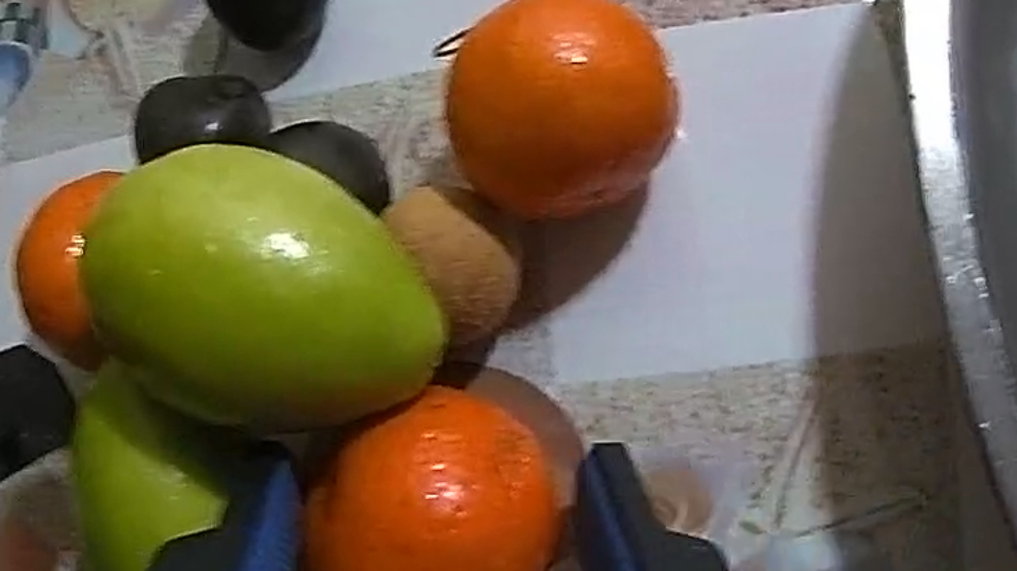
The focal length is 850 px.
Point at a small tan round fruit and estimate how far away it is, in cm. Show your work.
Position in the image: (459, 243)
Opposite edges: (428, 186), (504, 320)
Apparent size = sqrt((504 - 428)^2 + (320 - 186)^2) = 154 px
Real size ≈ 2.4 cm
Depth = focal length * real size / apparent size = 850 * 2.4 / 154 = 13.2 cm
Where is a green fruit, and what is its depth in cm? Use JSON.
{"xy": [260, 300], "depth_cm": 10.5}
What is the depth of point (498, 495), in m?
0.11
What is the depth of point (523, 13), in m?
0.12
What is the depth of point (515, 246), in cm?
13.5
